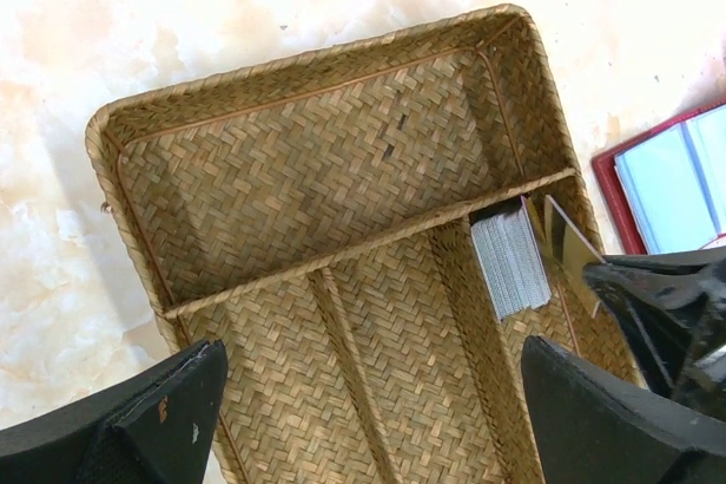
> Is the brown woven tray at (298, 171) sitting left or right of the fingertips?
Left.
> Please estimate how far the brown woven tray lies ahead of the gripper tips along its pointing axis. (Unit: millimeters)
About 177 millimetres.
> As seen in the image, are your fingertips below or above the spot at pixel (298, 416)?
Above.
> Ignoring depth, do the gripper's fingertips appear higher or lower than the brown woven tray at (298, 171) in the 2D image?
Lower.
